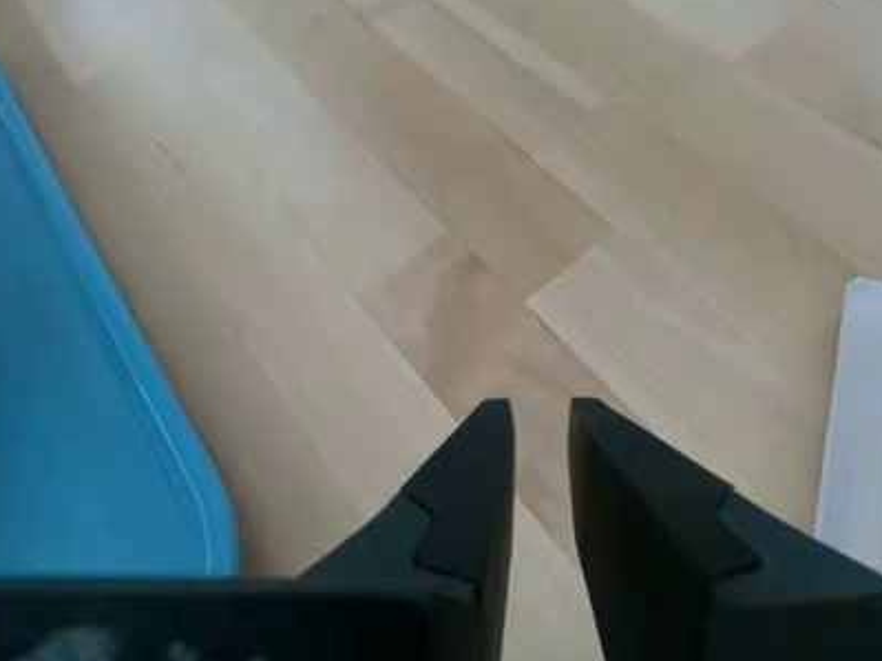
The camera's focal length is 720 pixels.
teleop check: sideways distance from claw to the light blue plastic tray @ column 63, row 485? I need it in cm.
Maybe 15.6 cm to the left.
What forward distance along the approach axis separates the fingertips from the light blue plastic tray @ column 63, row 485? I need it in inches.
4.8 in more.
